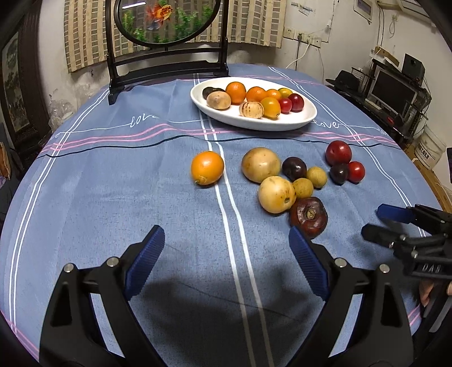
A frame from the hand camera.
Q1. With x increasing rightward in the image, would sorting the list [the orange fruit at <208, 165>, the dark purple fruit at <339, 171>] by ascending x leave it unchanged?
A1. yes

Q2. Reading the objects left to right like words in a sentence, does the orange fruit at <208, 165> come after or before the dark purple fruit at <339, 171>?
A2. before

